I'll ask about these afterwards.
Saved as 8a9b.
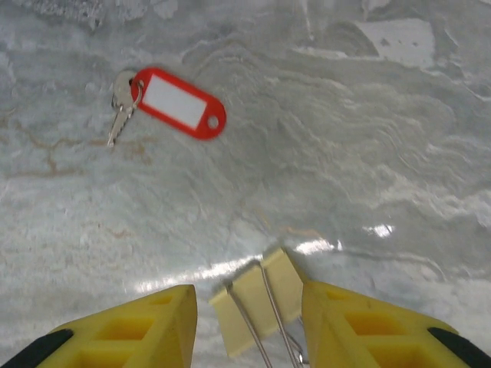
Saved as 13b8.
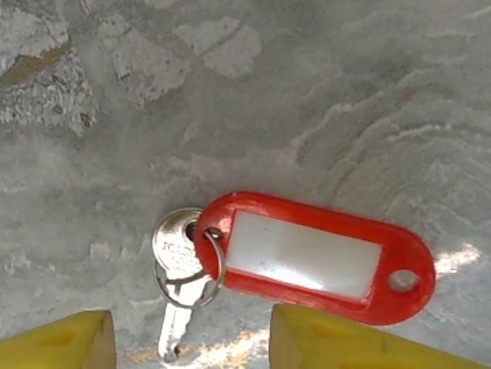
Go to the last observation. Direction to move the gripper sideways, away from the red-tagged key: left.
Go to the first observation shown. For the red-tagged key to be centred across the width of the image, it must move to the right.
